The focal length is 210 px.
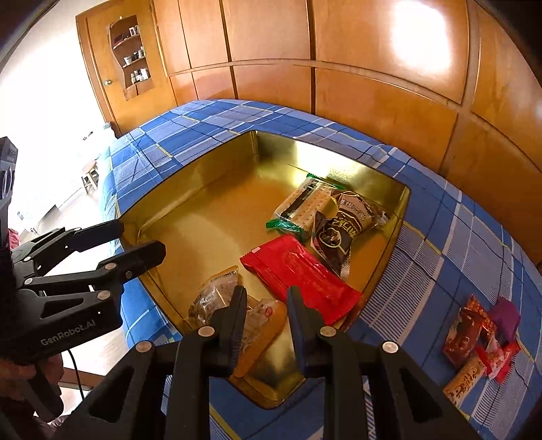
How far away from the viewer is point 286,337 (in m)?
0.17

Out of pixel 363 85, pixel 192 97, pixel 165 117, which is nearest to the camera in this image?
pixel 363 85

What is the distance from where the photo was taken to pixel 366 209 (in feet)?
0.73

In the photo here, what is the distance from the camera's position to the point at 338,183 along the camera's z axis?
292 millimetres

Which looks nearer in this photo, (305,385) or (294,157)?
(305,385)

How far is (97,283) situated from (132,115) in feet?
9.12

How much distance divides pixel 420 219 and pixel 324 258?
0.18m

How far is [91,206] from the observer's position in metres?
1.41

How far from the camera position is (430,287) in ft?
0.61

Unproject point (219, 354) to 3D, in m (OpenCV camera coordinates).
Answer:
(-0.017, 0.044, 0.068)

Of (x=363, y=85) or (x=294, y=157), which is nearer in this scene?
(x=294, y=157)

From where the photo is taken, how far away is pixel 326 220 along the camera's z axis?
0.22 metres

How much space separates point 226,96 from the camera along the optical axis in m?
0.75

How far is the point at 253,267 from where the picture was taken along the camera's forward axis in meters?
0.21

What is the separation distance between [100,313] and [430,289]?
29.7 cm

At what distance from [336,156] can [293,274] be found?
0.18 metres

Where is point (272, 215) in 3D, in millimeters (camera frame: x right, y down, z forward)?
(8, -28, 272)

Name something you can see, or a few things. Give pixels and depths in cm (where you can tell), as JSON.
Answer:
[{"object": "dark brown packet", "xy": [342, 230], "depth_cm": 19.9}, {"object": "flat red packet", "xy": [298, 274], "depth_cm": 19.7}, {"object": "clear-wrapped pastry", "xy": [210, 298]}, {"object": "shelf niche", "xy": [129, 53]}, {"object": "gold tin", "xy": [203, 176], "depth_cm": 31.1}]
